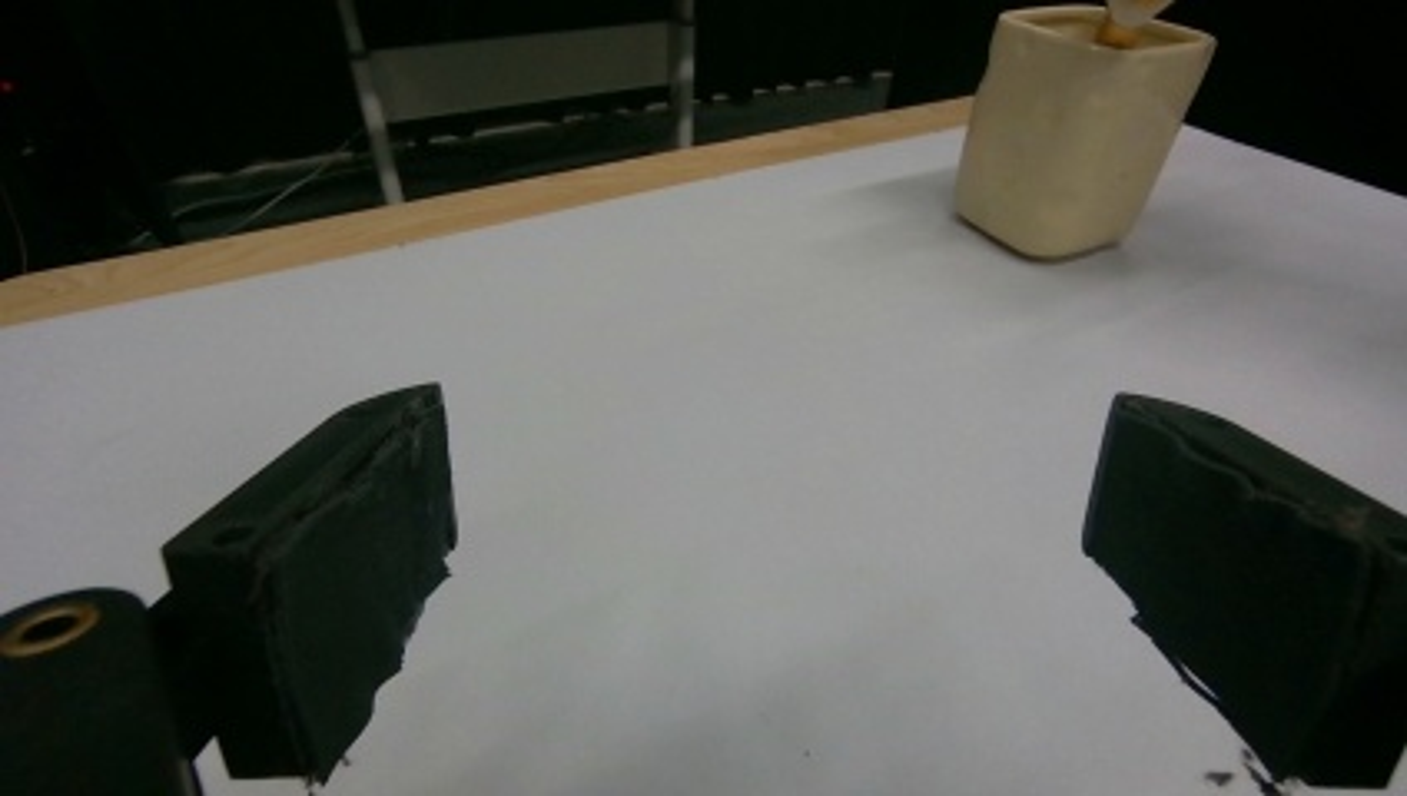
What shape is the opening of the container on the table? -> Roughly square
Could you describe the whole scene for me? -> Two dark gripper fingers reach in from the left and right over a mostly empty white surface with a wooden edge. A cream container with something sticking out of it stands toward the upper right. Behind the table it is very dark, with a pale panel between two metal poles.
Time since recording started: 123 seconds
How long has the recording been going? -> 123 seconds
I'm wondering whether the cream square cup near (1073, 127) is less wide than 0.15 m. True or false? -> true
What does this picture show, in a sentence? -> A robot gripper's two dark fingers are open over a white-covered table, with a cream-colored container standing near the far edge.
